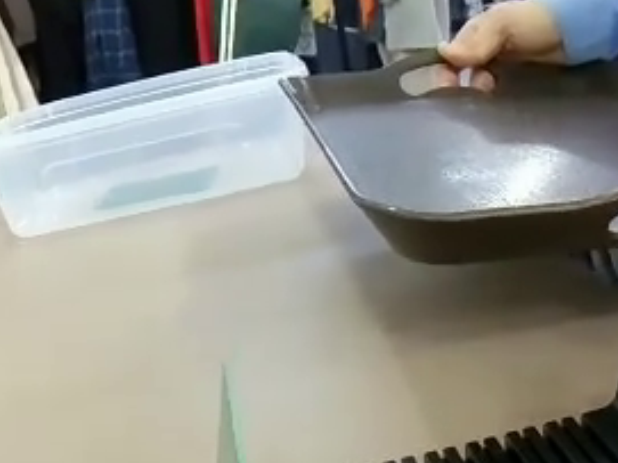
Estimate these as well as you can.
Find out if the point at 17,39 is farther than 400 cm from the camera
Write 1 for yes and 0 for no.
0

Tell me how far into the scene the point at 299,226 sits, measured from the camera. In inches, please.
roughly 25.4 in

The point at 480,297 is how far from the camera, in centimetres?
roughly 46.5 cm

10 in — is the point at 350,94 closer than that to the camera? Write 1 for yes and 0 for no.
0

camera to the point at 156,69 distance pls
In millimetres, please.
roughly 1886 mm

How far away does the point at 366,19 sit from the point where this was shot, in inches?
roughly 134.8 in

